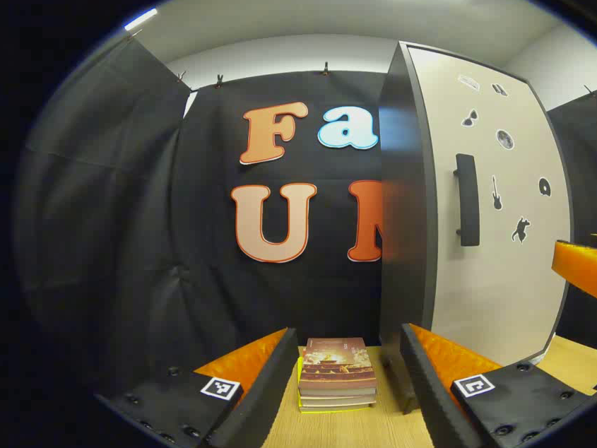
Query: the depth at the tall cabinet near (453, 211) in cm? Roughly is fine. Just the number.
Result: 27
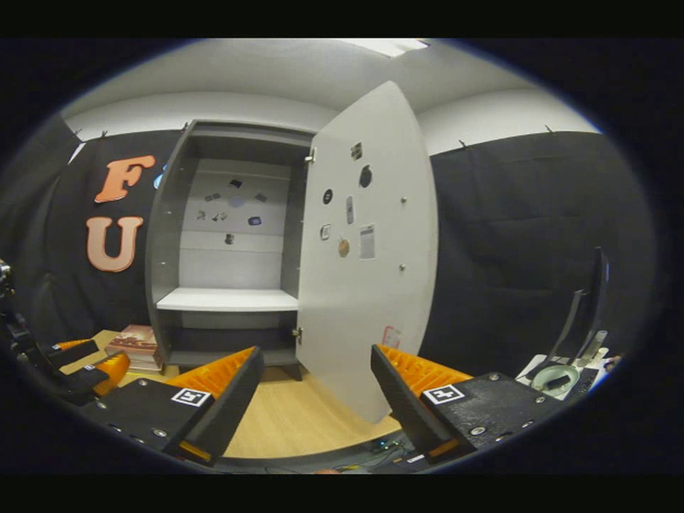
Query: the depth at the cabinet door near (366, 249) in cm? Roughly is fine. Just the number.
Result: 32
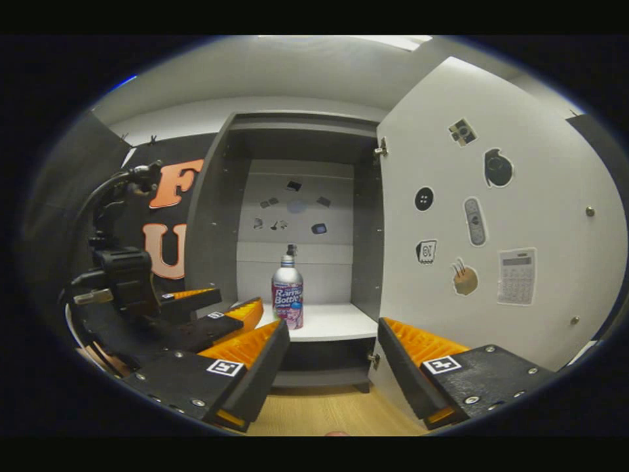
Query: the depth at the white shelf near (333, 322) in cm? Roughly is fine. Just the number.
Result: 46
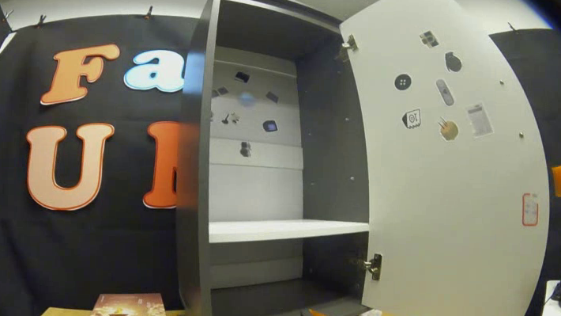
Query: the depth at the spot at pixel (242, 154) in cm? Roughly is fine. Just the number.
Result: 69
